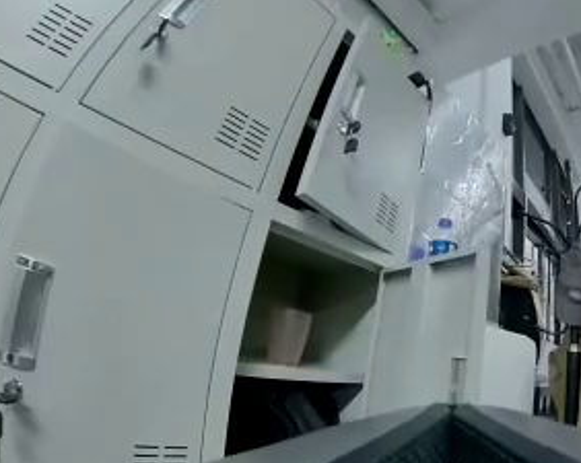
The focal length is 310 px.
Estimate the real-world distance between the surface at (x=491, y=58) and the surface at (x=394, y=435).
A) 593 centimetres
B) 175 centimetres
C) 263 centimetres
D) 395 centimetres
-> B
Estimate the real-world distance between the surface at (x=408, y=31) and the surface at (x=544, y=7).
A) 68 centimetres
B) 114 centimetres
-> A
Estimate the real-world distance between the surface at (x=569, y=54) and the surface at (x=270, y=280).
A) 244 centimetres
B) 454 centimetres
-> B
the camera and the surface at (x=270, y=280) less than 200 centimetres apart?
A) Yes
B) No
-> A
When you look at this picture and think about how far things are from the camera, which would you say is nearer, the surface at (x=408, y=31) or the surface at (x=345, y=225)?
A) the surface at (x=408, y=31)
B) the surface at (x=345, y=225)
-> B
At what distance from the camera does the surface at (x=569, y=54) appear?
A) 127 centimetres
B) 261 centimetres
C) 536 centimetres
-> B
